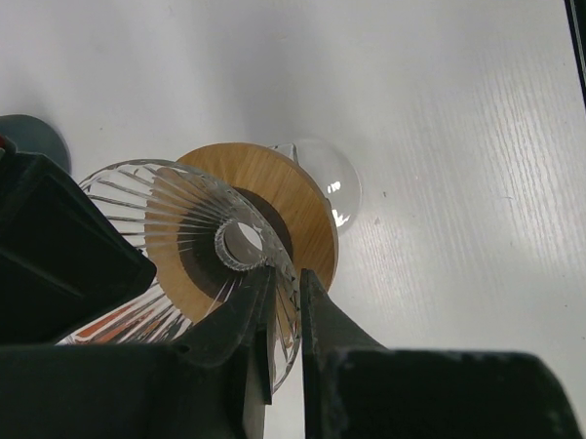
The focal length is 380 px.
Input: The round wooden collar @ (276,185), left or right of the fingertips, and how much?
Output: Left 0.8 centimeters.
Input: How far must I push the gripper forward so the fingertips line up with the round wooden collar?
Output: 3.7 centimeters.
